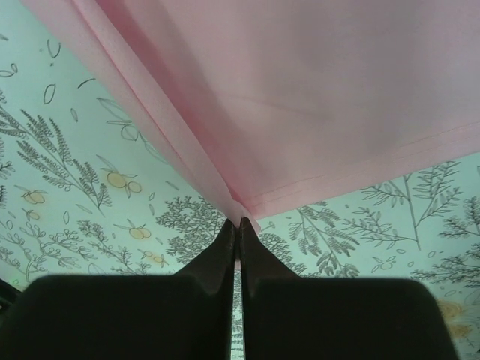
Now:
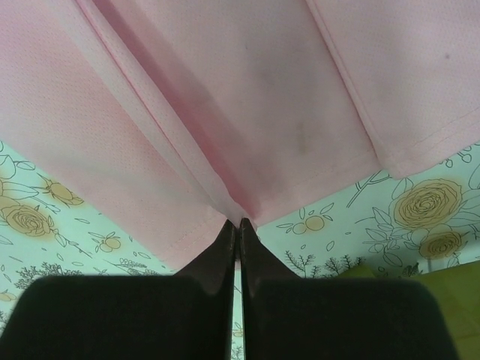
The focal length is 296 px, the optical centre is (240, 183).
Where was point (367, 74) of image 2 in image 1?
out of view
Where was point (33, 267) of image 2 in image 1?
[187, 198]
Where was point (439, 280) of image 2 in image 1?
out of view
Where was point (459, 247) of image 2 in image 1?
out of view
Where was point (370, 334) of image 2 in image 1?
on the gripper
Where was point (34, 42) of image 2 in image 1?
out of view
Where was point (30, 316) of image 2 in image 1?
on the gripper
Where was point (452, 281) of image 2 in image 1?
out of view
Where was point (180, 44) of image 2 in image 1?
out of view
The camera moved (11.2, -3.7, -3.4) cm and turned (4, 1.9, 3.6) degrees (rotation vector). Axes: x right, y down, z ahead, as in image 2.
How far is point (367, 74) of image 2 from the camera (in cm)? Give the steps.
Match in image 1: out of view, so can't triangulate
Depth ~ 12.5 cm
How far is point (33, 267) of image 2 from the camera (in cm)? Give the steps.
Match in image 1: (187, 198)
Lens distortion: small
Corrected for the turn = (187, 198) rotated by (-4, -1.9, -3.6) degrees = (178, 223)
Shift in x = 178 - 33 = 145 px
Pixels from centre = 178 - 240 = -62 px
Depth = (focal length * move right - pixels from centre * move ahead) / shift = (296 * 11.2 - (-62) * (-3.4)) / 145 = (3315.2 - 210.8) / 145 = 3104.4 / 145 = 21.4 cm
